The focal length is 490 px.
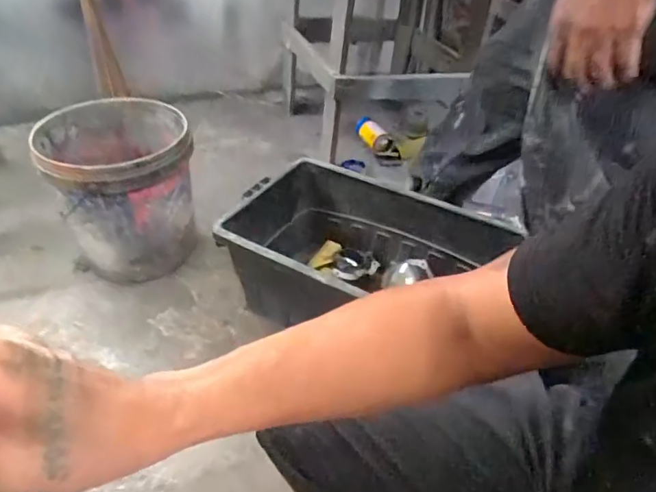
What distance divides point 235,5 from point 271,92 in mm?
492

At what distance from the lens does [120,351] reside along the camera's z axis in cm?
96.0

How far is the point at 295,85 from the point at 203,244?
32.79 inches

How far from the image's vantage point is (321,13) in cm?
155.7

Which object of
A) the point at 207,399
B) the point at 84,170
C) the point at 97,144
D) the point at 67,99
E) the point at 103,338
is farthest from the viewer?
the point at 67,99

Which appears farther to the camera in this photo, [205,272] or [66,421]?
[205,272]

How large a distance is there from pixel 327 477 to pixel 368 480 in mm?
44

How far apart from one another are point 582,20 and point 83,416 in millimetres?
513

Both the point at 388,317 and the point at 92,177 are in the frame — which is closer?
the point at 388,317

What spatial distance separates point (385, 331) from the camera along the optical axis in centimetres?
34.0

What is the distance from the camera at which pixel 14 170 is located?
1.464 metres

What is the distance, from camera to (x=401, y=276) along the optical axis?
3.285 ft

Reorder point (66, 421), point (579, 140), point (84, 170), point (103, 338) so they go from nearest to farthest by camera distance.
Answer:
point (66, 421) < point (579, 140) < point (84, 170) < point (103, 338)

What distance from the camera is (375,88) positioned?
1.257m

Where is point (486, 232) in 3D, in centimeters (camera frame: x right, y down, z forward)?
(30.4, -2.6, 93.6)

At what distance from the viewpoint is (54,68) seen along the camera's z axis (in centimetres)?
160.3

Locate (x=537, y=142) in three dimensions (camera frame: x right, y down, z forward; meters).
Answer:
(0.246, -0.121, 0.573)

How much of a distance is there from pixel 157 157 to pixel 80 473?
2.400 feet

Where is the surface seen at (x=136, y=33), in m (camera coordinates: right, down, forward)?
(-0.598, -0.666, 1.532)

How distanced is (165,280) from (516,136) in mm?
768

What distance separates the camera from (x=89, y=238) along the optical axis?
1.007 m

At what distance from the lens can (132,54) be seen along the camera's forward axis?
156.9 centimetres

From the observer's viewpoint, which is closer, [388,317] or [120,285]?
[388,317]
